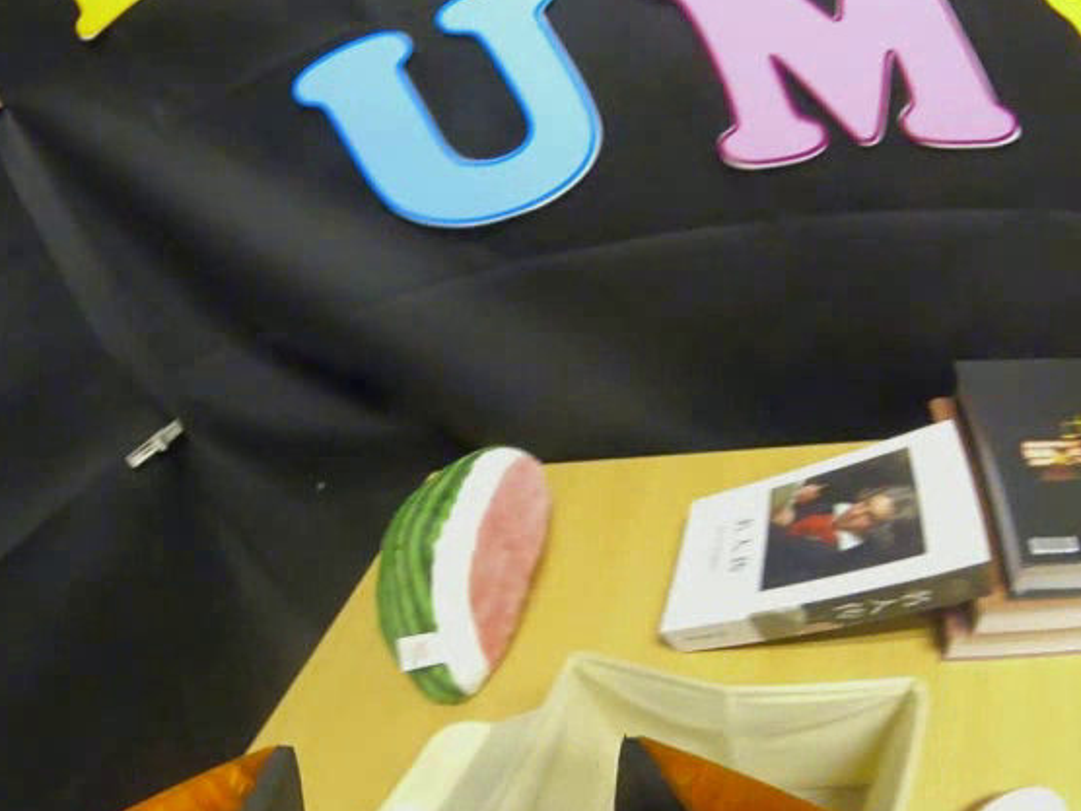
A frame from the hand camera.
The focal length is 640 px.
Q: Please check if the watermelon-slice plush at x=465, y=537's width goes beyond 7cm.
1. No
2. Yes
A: 2. Yes
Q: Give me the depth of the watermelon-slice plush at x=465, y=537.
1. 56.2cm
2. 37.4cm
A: 1. 56.2cm
